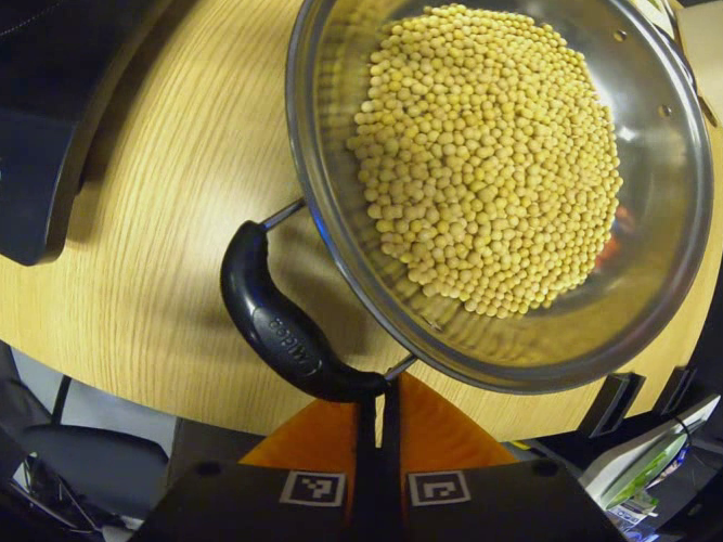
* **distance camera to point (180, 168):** 14.3 centimeters
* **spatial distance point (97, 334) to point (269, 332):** 13.7 centimeters
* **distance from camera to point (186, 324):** 16.4 centimeters
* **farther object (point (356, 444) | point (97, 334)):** Point (97, 334)
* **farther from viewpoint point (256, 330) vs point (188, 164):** Point (188, 164)
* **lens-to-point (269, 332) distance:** 10.1 centimeters
